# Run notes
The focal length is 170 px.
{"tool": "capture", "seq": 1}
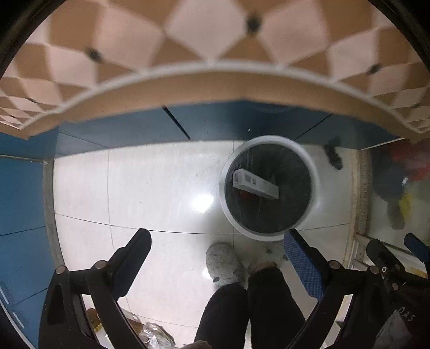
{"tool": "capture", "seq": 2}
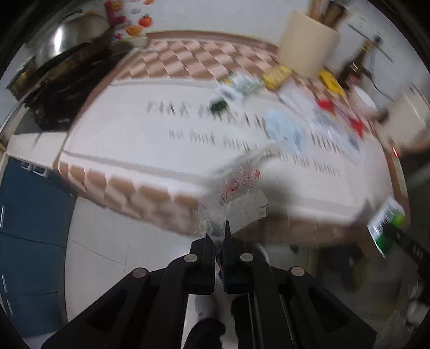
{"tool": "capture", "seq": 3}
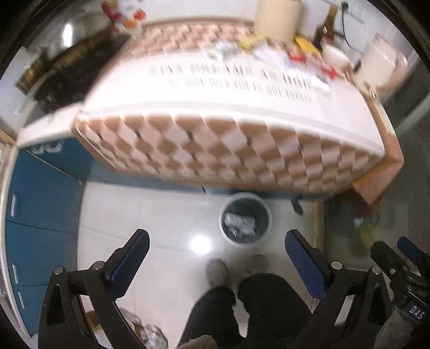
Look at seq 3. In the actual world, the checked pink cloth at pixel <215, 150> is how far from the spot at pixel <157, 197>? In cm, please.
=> 81.1 cm
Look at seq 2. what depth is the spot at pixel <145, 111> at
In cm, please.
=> 33.8 cm
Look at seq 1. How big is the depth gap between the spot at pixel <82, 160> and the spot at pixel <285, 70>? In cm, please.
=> 57.1 cm
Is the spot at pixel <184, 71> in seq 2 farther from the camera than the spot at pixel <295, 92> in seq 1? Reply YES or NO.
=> YES
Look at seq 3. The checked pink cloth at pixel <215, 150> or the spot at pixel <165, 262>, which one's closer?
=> The checked pink cloth at pixel <215, 150>
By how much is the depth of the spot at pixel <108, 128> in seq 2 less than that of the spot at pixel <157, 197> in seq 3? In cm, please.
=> 75.6 cm
